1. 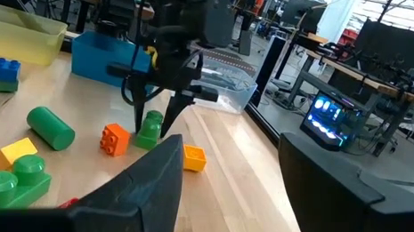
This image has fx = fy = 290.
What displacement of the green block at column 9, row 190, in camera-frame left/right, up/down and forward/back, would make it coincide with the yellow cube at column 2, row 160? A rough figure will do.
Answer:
Left 0.03 m, then up 0.02 m, then forward 0.03 m.
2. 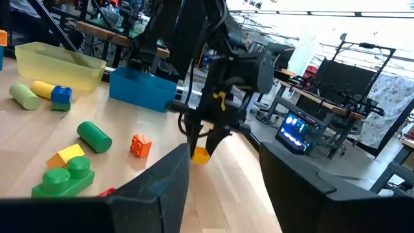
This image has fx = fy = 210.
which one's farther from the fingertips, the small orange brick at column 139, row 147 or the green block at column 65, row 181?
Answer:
The small orange brick.
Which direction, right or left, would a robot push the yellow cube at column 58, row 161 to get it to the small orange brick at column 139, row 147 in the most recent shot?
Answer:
Right.
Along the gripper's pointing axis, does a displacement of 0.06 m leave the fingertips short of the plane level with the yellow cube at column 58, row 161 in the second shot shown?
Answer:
Yes.
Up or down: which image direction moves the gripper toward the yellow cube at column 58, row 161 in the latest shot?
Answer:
Down.
